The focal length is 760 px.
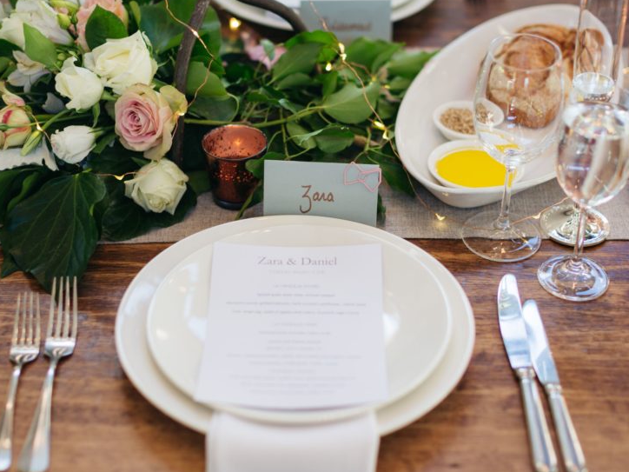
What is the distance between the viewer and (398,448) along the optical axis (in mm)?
744

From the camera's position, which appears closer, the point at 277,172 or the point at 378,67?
the point at 277,172

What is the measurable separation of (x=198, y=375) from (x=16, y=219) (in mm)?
372

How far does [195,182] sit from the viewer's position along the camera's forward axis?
109 centimetres

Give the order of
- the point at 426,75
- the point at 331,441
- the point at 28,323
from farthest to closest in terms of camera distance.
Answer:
the point at 426,75 → the point at 28,323 → the point at 331,441

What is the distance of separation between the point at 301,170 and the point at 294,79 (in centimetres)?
24

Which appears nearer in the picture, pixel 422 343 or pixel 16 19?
pixel 422 343

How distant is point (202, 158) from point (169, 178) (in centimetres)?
11

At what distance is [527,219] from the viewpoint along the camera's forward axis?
1.06m

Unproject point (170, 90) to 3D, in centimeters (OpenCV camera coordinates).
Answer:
(-19, -19, 101)

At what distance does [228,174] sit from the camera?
1041 millimetres

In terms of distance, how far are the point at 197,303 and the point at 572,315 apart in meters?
0.44

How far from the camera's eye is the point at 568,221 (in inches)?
41.3

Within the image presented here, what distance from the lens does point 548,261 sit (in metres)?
0.98

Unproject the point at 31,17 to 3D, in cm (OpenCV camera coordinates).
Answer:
(-39, -30, 105)

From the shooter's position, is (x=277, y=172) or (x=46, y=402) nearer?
(x=46, y=402)

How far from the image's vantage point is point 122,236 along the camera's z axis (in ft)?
3.32

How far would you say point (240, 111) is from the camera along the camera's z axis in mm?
1176

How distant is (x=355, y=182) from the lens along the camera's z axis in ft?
3.22

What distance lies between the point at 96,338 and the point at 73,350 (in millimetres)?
31

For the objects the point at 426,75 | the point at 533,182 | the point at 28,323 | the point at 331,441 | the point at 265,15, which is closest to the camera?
the point at 331,441

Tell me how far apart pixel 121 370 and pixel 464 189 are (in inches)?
19.8

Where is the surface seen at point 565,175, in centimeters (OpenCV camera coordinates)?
(27, -7, 83)
